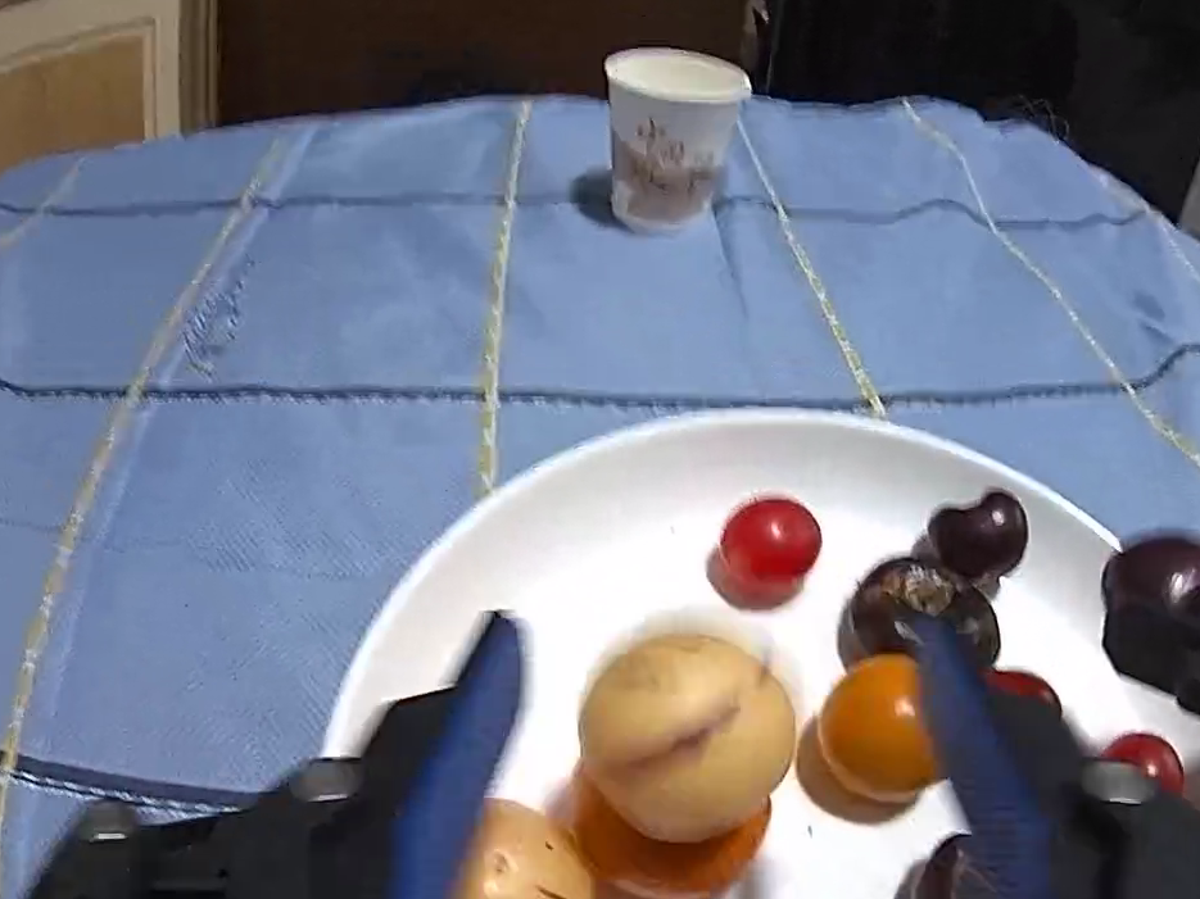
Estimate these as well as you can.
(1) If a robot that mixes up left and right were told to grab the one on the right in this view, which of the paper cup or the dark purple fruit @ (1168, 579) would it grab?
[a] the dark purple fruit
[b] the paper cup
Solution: [b]
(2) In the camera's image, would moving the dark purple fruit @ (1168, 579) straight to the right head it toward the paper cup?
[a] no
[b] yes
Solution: [a]
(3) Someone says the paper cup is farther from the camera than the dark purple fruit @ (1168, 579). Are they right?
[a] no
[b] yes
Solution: [b]
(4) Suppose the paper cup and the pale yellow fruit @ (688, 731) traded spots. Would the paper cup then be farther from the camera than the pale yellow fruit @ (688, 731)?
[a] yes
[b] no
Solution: [b]
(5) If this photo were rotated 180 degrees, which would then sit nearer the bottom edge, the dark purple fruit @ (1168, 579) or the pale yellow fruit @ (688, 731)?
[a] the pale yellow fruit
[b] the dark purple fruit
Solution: [b]
